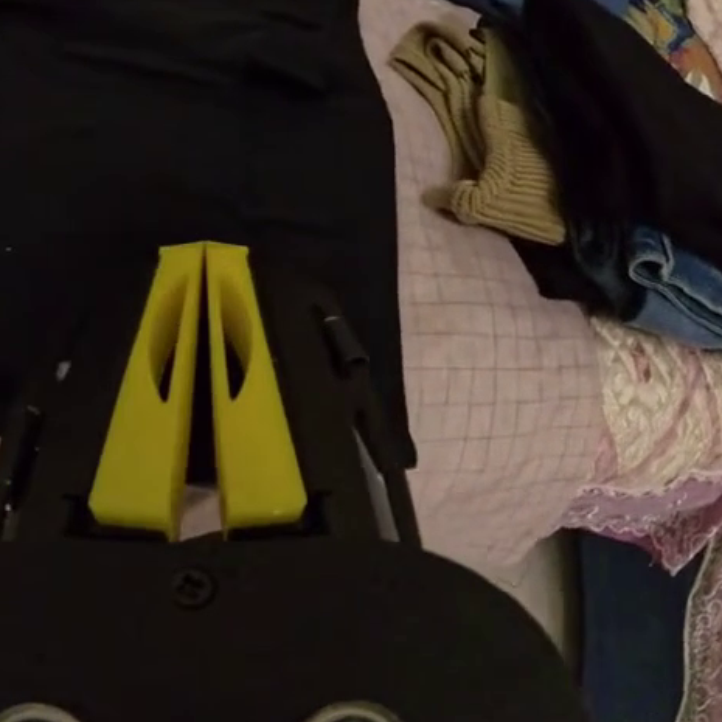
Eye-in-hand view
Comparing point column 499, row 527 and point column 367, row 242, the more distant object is point column 499, row 527.
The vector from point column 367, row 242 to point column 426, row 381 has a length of 85mm.
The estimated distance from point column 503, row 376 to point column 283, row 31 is 324mm.
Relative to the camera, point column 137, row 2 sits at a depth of 227mm.
